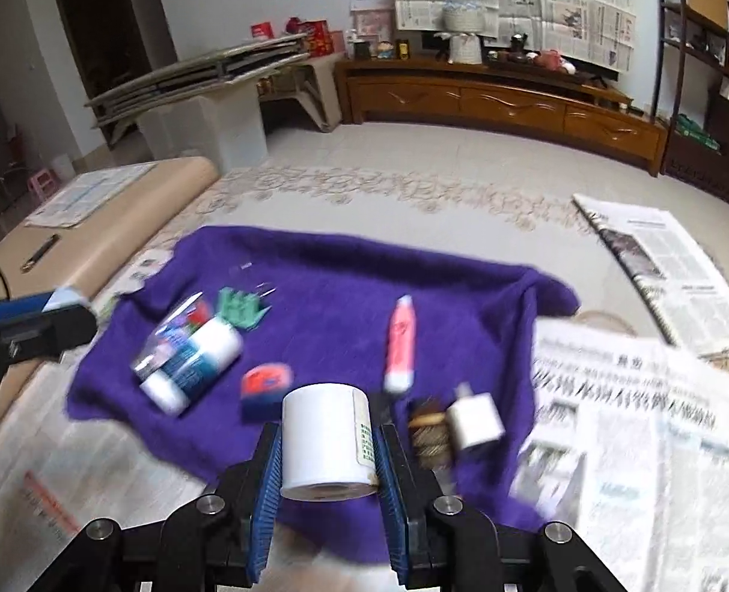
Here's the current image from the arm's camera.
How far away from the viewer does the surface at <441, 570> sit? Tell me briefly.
0.06 m or so.

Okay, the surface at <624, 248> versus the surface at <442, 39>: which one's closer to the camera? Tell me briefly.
The surface at <624, 248> is closer.

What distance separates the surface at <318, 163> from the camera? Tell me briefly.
The camera is 1.61 m from the surface at <318, 163>.

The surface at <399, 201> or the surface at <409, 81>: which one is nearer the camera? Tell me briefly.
The surface at <399, 201> is closer to the camera.

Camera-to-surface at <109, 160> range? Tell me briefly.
2.59 m from the camera.

